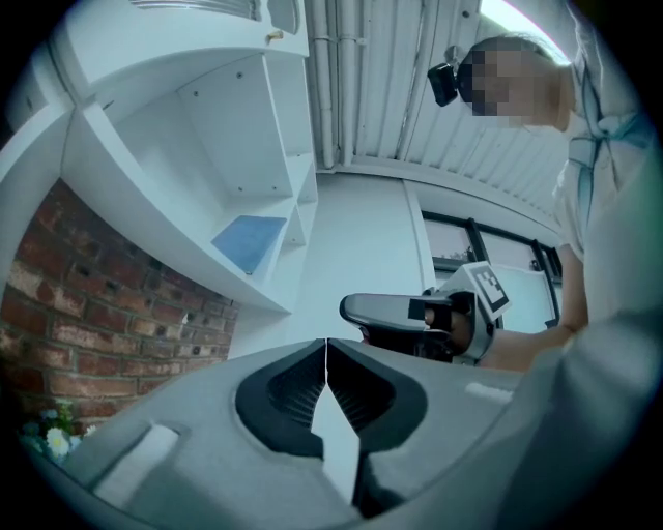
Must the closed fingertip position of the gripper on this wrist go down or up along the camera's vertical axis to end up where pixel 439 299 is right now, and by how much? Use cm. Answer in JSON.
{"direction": "up", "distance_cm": 2.0}

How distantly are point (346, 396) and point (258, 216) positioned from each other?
46.2 centimetres

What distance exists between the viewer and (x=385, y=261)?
104.4 cm

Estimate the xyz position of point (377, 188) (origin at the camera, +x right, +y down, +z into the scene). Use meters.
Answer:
(0.457, -0.728, 1.408)

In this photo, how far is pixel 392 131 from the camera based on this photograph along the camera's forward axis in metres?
1.210

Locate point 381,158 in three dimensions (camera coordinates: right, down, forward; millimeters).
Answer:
(548, -1125, 1454)

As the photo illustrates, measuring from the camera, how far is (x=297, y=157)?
60.0 centimetres

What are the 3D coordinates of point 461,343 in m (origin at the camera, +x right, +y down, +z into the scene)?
(0.116, 0.071, 0.106)

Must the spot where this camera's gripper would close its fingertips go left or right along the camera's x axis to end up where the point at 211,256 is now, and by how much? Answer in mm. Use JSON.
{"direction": "left", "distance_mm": 170}

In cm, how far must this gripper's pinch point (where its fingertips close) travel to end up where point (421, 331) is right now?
7.3

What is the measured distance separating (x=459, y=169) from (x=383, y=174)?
972 millimetres

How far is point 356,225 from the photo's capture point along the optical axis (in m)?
1.185

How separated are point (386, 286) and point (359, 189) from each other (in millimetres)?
950

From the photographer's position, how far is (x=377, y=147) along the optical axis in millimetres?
1384

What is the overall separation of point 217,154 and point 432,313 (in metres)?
0.596

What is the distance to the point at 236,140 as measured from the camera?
12.05 inches

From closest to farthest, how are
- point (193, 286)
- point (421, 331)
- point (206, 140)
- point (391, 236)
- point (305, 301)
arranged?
point (421, 331)
point (206, 140)
point (193, 286)
point (305, 301)
point (391, 236)

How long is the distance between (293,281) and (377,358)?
60.3cm

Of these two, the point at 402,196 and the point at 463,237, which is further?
the point at 463,237

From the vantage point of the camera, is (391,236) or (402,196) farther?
(402,196)

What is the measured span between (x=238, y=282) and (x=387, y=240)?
41.81 inches

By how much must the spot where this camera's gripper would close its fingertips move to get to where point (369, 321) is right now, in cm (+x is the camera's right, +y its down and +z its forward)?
(2.7, -0.1, 2.4)

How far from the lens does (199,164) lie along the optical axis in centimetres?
31.8

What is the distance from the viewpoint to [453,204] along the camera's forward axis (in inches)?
60.59

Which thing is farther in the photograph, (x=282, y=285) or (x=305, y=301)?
(x=305, y=301)

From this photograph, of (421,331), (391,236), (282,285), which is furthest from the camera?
(391,236)

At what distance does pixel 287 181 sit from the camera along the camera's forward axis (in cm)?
42.5
